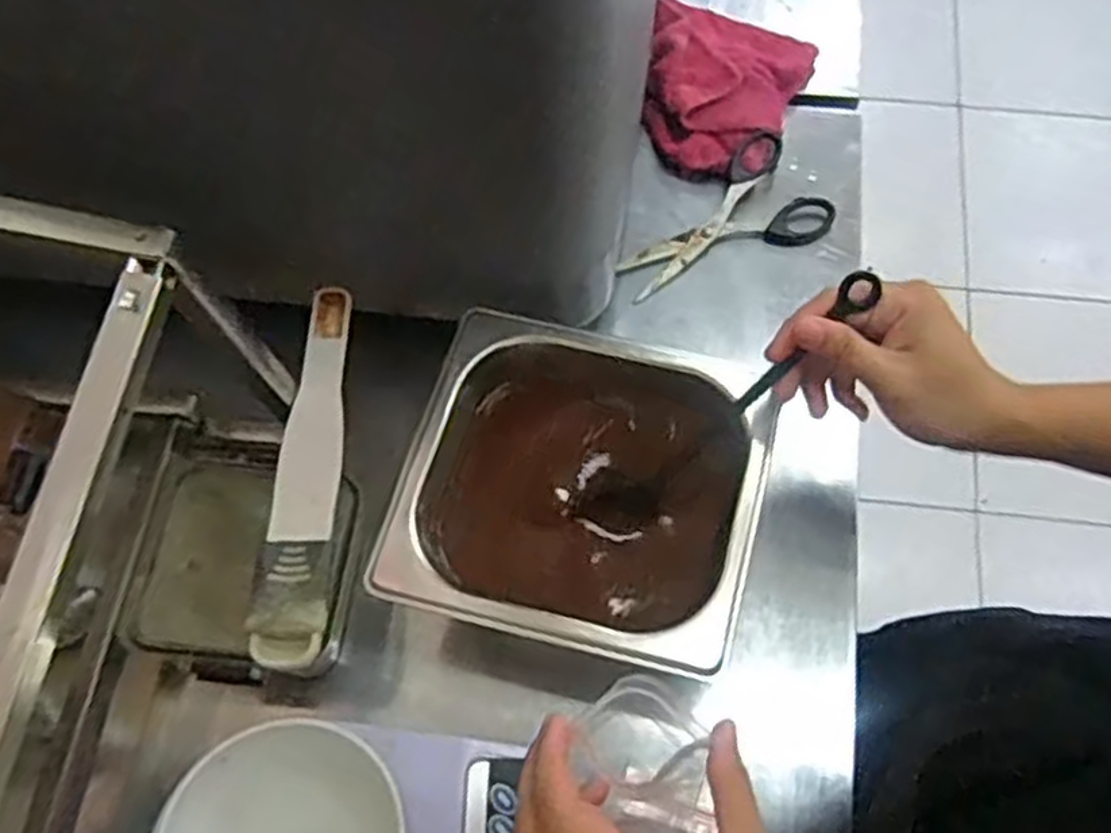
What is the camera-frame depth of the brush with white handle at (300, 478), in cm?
49.8
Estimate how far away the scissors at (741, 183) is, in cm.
63.7
